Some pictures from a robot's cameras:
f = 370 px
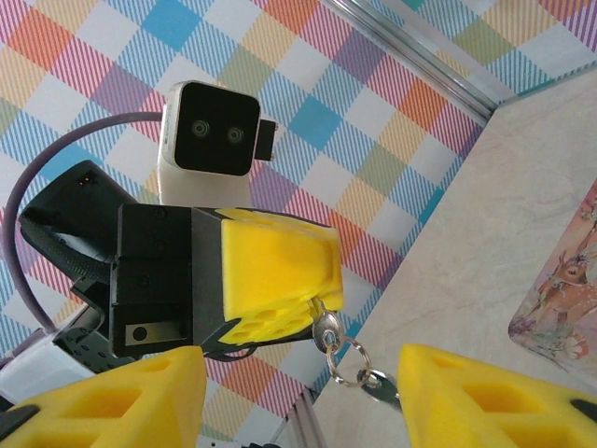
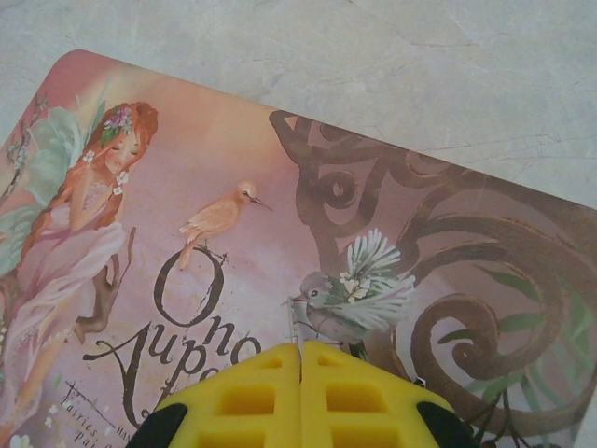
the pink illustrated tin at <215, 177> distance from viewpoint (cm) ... 14.0
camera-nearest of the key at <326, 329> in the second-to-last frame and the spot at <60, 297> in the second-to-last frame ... key at <326, 329> in the second-to-last frame
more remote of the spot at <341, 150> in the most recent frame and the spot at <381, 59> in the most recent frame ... spot at <381, 59> in the most recent frame
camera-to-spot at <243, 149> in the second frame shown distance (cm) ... 14.0
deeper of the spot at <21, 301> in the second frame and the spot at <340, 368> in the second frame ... spot at <21, 301> in the second frame
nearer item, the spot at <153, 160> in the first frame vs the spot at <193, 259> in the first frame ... spot at <193, 259> in the first frame
